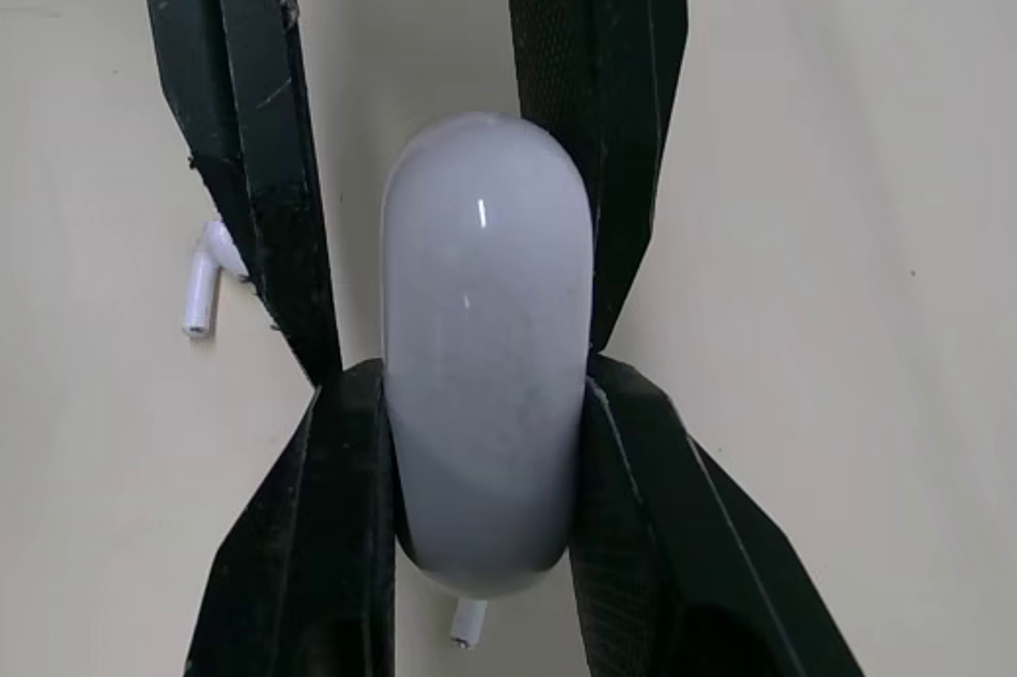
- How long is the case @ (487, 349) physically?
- 50 mm.
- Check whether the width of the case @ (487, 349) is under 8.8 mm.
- No.
